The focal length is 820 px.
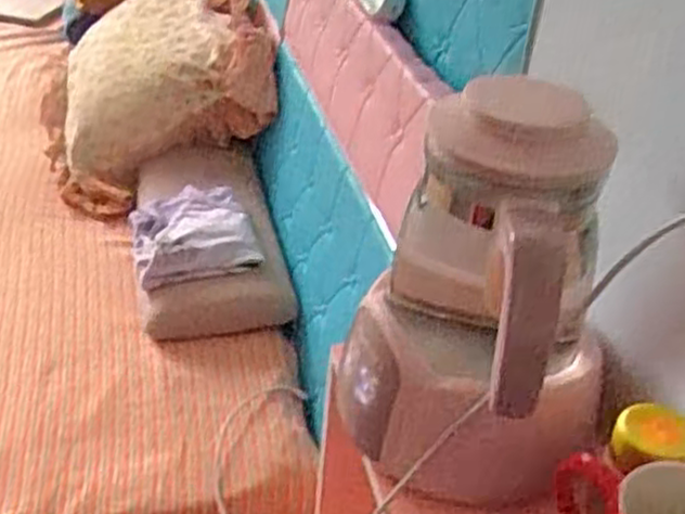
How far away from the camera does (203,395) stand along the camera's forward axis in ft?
3.296

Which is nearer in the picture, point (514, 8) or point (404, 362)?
point (404, 362)

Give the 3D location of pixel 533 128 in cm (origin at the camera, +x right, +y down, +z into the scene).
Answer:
(10.7, -7.2, 45.9)

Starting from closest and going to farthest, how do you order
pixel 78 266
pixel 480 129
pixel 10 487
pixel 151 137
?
pixel 480 129, pixel 10 487, pixel 78 266, pixel 151 137

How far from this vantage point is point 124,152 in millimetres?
1379

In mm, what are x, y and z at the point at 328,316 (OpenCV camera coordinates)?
(-17, 72, 1012)

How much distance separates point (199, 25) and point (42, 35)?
812 millimetres

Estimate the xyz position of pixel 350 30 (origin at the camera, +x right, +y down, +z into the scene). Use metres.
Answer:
(0.010, -0.286, 1.029)

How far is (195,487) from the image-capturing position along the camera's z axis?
0.911 m

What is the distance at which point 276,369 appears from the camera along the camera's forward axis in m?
1.048

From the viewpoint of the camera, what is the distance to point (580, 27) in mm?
750

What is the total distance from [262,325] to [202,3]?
0.811 metres

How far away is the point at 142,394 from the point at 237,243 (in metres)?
0.259

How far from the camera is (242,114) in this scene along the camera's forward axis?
133.9 centimetres

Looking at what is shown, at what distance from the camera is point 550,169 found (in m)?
0.455

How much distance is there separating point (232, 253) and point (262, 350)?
147 mm

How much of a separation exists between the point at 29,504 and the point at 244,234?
1.526ft

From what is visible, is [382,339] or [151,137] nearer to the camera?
[382,339]

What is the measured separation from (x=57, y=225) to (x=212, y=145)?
0.974ft

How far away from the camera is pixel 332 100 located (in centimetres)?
111.5

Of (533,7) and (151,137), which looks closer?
(533,7)

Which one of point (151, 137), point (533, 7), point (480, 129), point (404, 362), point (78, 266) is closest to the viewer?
point (480, 129)

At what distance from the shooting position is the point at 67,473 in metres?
0.914
